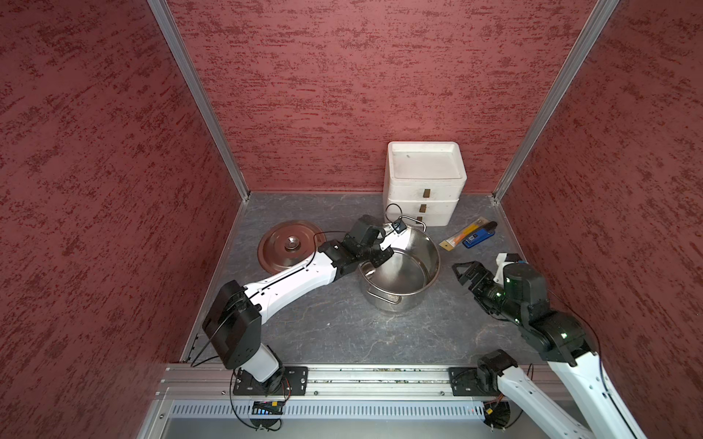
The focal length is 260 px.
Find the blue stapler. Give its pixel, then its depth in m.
(488, 229), 1.062 m
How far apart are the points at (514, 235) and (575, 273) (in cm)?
33.7
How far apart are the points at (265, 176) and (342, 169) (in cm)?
35.4
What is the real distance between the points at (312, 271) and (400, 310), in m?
0.47
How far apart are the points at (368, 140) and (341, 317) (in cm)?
66.5
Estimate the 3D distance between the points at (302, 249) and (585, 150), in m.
0.98
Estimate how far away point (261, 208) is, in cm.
117.2
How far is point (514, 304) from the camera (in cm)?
53.5
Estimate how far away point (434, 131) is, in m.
1.02
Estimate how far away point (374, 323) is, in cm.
86.2
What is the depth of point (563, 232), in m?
0.88
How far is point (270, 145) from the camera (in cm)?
107.6
